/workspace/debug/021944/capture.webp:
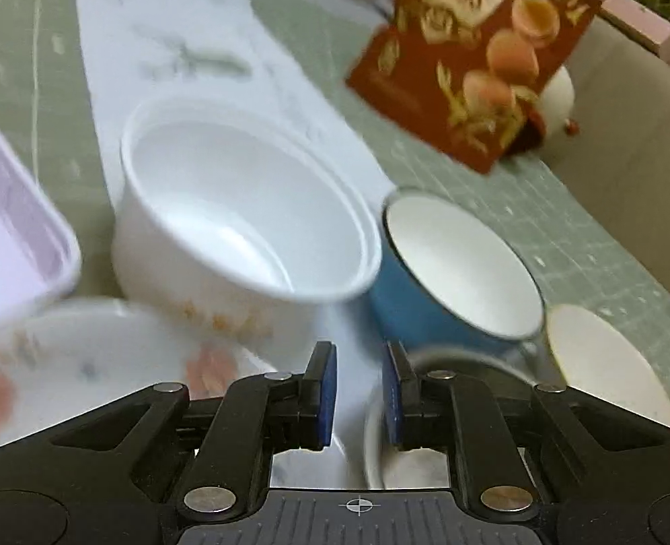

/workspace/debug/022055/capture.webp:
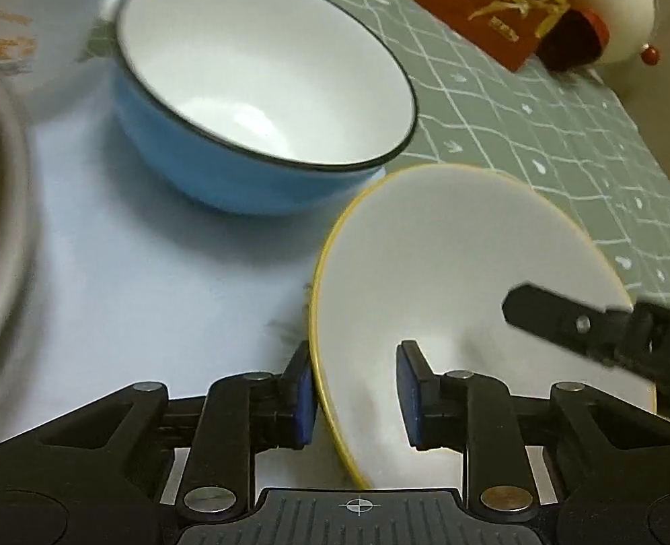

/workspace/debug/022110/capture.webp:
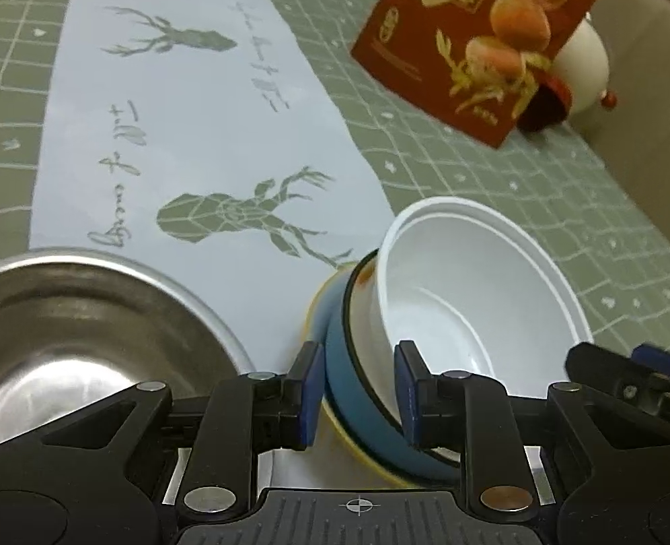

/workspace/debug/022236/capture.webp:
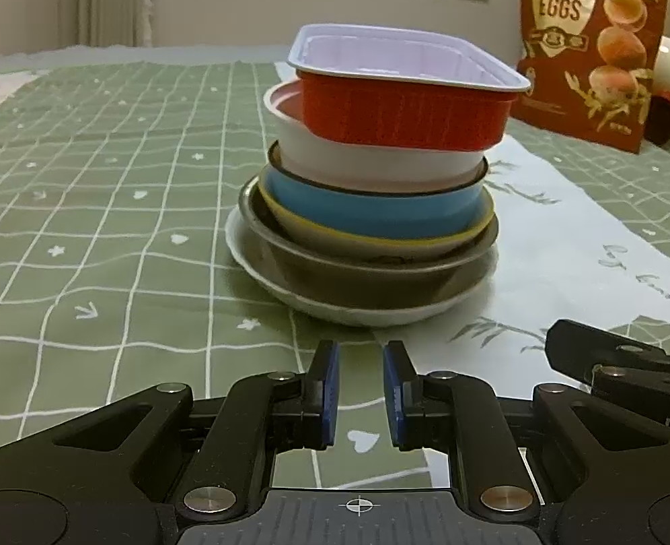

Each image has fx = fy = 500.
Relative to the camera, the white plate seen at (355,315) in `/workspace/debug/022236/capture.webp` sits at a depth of 10.7 inches.
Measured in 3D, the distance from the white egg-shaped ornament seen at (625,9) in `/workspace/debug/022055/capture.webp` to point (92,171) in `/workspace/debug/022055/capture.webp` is 26.6 inches.
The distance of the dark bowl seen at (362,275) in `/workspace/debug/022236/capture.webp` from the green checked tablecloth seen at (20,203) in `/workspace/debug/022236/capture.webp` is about 13.5 inches.
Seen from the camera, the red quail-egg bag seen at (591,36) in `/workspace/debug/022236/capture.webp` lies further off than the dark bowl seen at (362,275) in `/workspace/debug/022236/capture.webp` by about 16.4 inches.
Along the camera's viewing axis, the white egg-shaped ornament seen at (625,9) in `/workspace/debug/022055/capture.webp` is 20.8 inches out.
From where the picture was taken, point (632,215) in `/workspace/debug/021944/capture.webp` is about 31.4 inches away.
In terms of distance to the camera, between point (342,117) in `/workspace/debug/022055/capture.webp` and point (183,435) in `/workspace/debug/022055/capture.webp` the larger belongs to point (342,117) in `/workspace/debug/022055/capture.webp`.
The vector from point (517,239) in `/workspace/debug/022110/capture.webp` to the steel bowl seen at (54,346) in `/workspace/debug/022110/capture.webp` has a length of 10.3 inches.
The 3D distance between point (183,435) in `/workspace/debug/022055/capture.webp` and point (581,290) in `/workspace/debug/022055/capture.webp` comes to 6.8 inches.
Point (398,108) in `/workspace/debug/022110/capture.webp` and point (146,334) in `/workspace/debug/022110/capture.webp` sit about 18.2 inches from each other.
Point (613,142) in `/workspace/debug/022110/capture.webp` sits 30.6 inches from the camera.
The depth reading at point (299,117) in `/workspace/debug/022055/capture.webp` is 9.9 inches.
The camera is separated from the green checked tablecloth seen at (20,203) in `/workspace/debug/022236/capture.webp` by 15.8 inches.
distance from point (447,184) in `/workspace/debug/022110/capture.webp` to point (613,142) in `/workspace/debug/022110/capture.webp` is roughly 18.7 inches
